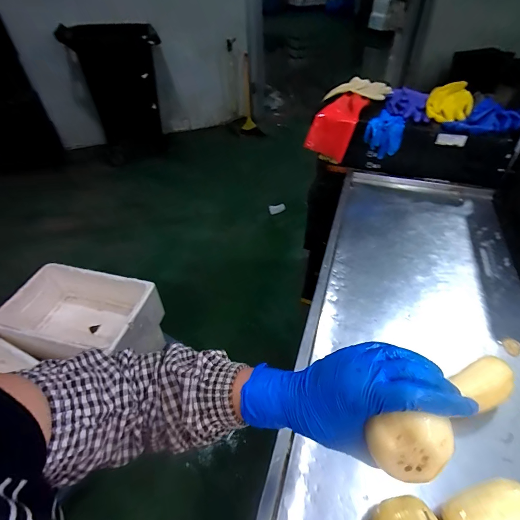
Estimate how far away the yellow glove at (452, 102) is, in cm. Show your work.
Edge pixels: (425, 102), (474, 102)
Actual size ≈ 15.2 cm
Size in the image = 474 - 425 = 49 px
Focal length ≈ 320 px
Distance = focal length · actual size / size in the image = 320 · 15.2 / 49 = 99.3 cm
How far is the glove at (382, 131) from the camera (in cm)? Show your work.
Edge pixels: (369, 147), (403, 118)
Actual size ≈ 14.9 cm
Size in the image = √((403 - 369)² + (147 - 118)²) = 45 px
Distance = focal length · actual size / size in the image = 320 · 14.9 / 45 = 106.0 cm
